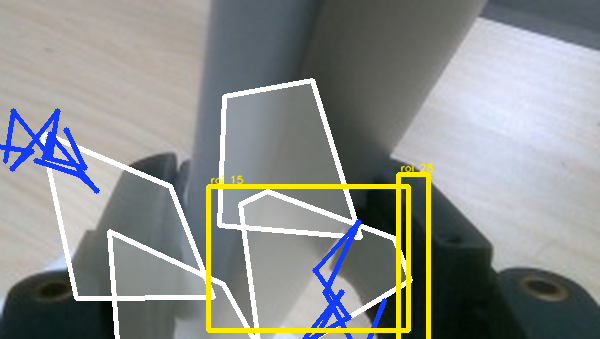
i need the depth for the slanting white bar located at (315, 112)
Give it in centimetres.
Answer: Close to 6 cm.
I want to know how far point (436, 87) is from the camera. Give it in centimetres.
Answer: Looks like 36 cm.
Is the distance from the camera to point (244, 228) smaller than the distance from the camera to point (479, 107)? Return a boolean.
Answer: True
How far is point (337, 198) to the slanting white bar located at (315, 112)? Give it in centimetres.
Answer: Approximately 3 cm.
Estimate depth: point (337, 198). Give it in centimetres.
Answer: That's 8 cm.
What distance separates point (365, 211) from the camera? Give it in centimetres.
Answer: About 9 cm.
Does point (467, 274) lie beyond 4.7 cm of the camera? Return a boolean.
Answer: True
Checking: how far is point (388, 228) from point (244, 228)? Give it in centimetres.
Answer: They're about 3 cm apart.
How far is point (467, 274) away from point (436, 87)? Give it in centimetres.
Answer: Best guess: 30 cm.
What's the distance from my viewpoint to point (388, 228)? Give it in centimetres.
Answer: Approximately 9 cm.
